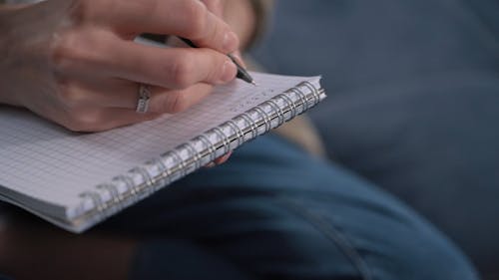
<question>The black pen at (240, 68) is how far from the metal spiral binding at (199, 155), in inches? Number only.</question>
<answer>2.9</answer>
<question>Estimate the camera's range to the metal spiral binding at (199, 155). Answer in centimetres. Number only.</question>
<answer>45.3</answer>
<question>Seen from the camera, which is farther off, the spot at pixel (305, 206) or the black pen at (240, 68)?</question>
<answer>spot at pixel (305, 206)</answer>
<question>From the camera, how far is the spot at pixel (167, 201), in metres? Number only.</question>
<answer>0.692</answer>
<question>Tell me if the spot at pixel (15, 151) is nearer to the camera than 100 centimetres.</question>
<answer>yes</answer>
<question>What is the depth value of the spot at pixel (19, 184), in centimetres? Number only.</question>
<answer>45.9</answer>
